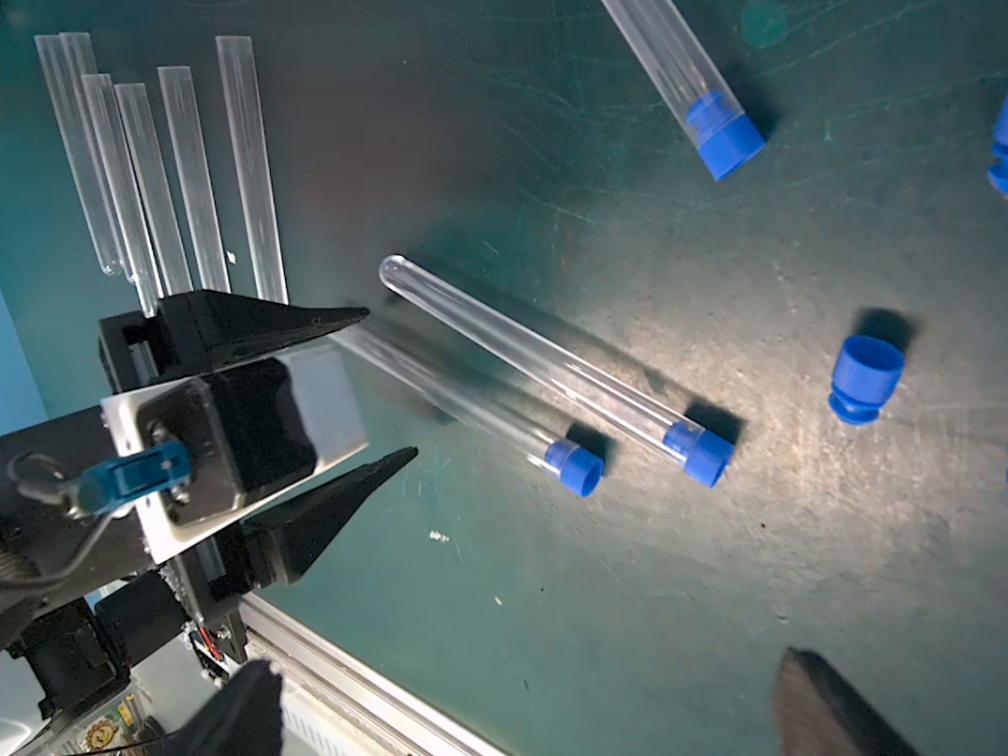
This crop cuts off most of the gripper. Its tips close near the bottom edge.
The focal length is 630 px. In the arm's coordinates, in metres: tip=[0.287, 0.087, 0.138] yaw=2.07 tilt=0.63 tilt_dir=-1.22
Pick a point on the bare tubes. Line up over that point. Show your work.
Bare tubes: at (188, 176)
Going straight down, the gripper lands at: (772, 381)
Offset right in the picture: about -0.327 m
Offset up in the picture: about 0.029 m
Picture right, in the arm's axes = (cos(yaw), sin(yaw)) = (cos(2.07), sin(2.07)) = (-0.479, 0.878)
Picture up, in the arm's axes = (-sin(yaw), cos(yaw)) = (-0.878, -0.479)
Move = offset right * picture right + offset up * picture up = -0.327 * (-0.479, 0.878) + 0.029 * (-0.878, -0.479) = (0.131, -0.301) m
Goal = tip + move = (0.287, 0.087) + (0.131, -0.301) = (0.418, -0.214) m
Length of the move = sqrt(0.131^2 + (-0.301)^2) = 0.328 m
Already lined up (within 0.02 m)? 0.328 >= 0.02, so no
